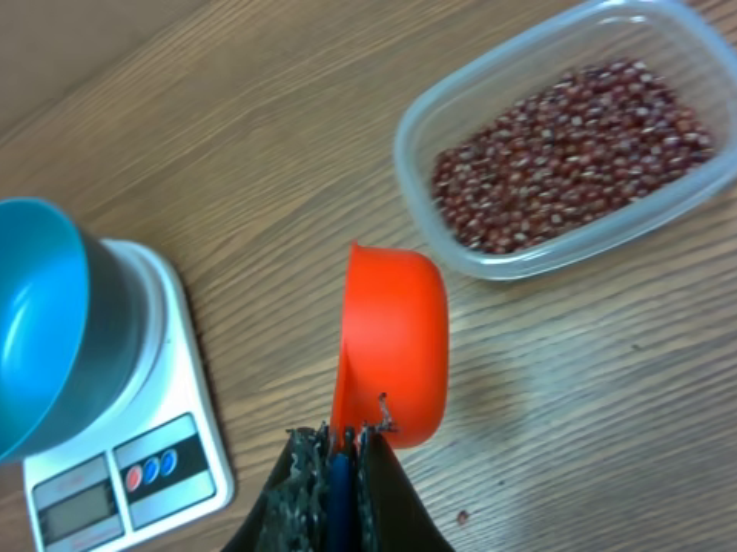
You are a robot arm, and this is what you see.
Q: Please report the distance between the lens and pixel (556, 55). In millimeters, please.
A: It's about 272 mm away.
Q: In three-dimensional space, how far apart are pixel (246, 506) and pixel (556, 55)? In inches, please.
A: Somewhere around 12.7 in.
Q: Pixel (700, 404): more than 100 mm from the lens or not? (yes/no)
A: yes
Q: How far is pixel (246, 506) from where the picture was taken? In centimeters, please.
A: 31.3 cm, roughly.
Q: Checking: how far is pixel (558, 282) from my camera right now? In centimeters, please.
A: Somewhere near 29.2 cm.
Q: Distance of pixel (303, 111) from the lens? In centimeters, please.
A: Looks like 39.1 cm.
